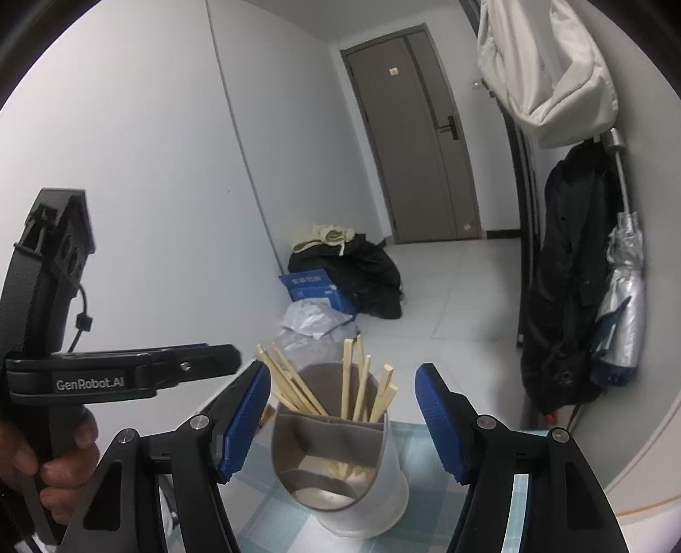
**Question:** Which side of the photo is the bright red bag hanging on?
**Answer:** The bag hanging at the upper right is off-white, not bright red.

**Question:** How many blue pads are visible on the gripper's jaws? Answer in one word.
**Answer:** Two

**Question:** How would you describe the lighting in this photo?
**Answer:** Fairly dim, soft indoor light

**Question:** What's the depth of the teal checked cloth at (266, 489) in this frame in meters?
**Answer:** The depth at the teal checked cloth at (266, 489) is 0.3m.

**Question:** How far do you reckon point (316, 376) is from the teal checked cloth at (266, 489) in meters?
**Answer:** The straight-line distance between point (316, 376) and the teal checked cloth at (266, 489) is 0.2m.

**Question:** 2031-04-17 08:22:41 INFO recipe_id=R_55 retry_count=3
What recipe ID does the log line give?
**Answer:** The recipe ID in the log line is R_55.

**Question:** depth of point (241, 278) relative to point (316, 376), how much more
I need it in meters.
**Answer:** Relative to point (316, 376), point (241, 278) is further back by 1.0m.

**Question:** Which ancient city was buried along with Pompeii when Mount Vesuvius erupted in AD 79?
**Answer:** Herculaneum

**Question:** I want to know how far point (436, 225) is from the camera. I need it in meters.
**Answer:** Relative to the camera, point (436, 225) sits at a depth of 2.4m.

